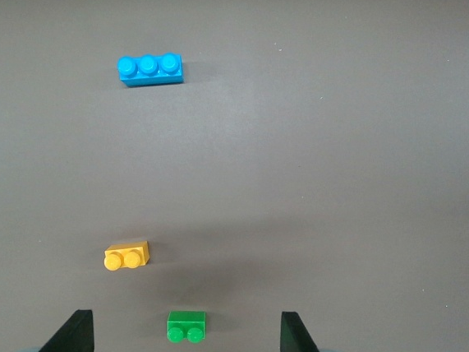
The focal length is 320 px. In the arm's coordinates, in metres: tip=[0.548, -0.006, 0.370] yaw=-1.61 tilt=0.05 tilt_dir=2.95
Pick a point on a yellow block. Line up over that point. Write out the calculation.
Yellow block: at (132, 256)
Going straight down, the gripper lands at: (204, 203)
Offset right in the picture ≈ -0.112 m
Offset up in the picture ≈ -0.072 m
Picture right, in the arm's axes = (cos(yaw), sin(yaw)) = (cos(-1.61), sin(-1.61)) = (-0.039, -0.999)
Picture up, in the arm's axes = (-sin(yaw), cos(yaw)) = (0.999, -0.039)
Move = offset right × picture right + offset up × picture up = -0.112 × (-0.039, -0.999) + (-0.072) × (0.999, -0.039) = (-0.068, 0.115) m
Target = tip + move = (0.548, -0.006) + (-0.068, 0.115) = (0.480, 0.109) m
Length of the move = √((-0.068)² + 0.115²) = 0.134 m
Already lined up (within 0.02 m)? 0.134 ≥ 0.02, so no
